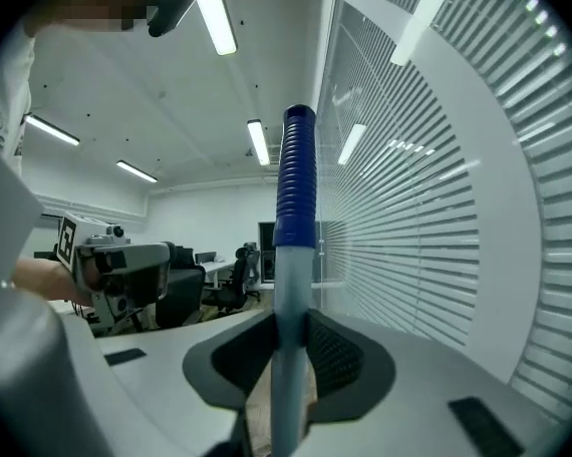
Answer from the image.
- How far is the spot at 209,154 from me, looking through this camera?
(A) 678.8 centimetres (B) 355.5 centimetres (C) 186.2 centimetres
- (B) 355.5 centimetres
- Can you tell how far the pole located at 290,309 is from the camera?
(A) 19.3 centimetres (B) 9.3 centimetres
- (B) 9.3 centimetres
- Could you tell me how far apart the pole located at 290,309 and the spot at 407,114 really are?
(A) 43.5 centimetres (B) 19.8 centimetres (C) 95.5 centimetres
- (A) 43.5 centimetres
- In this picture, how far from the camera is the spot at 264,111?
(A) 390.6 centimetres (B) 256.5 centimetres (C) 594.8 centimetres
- (B) 256.5 centimetres
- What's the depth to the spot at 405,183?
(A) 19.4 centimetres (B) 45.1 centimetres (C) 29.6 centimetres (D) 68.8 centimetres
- (C) 29.6 centimetres
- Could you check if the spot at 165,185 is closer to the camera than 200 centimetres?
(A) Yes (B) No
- (B) No
